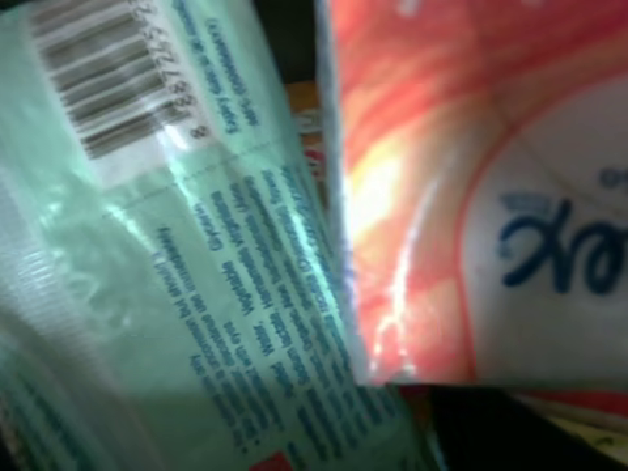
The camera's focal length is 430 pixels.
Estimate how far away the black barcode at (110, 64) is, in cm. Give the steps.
Actual size ≈ 1.3 cm
Edge pixels: (58, 91), (147, 46)
Size in pixels = √((147 − 58)² + (91 − 46)²) = 100 px
Depth = focal length × actual size / size in pixels = 430 × 1.3 / 100 = 5.6 cm
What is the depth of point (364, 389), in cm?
6.2
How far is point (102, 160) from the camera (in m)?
0.055
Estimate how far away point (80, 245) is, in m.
0.056
